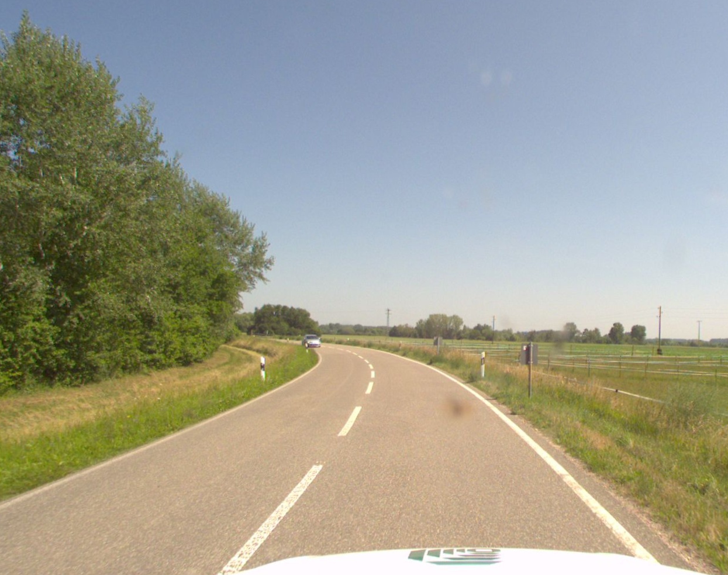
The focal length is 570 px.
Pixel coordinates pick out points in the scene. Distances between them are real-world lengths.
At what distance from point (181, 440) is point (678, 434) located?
775cm

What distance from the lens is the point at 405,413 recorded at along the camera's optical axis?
438 inches

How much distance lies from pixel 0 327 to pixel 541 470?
20831 millimetres

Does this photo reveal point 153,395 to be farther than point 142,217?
No

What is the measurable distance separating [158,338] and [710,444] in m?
29.4

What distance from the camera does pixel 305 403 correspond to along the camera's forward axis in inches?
542

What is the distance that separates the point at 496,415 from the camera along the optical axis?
10384 mm

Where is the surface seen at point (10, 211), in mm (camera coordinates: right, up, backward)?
(-13242, 2765, -24448)

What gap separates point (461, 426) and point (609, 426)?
244 centimetres

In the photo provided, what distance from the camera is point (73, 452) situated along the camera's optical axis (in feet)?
26.5

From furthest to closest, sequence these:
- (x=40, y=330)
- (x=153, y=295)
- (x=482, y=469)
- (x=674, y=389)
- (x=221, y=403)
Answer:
(x=153, y=295) > (x=40, y=330) > (x=221, y=403) > (x=674, y=389) > (x=482, y=469)

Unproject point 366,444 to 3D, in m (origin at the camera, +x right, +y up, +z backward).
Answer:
(0.09, -2.23, -8.10)

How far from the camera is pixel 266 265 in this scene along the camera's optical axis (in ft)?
181

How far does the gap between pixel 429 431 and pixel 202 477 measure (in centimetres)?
363

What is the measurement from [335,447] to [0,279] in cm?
2096

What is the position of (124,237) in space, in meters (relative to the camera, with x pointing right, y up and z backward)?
(-9.05, 1.83, -24.05)

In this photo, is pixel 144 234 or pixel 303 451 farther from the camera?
pixel 144 234

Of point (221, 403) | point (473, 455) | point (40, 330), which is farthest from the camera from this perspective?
point (40, 330)

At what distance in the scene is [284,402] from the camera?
14208mm

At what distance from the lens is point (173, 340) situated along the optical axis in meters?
35.8

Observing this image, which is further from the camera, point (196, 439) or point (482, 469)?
point (196, 439)

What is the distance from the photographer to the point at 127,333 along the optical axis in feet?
97.2

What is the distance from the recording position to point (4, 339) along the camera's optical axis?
21205 mm
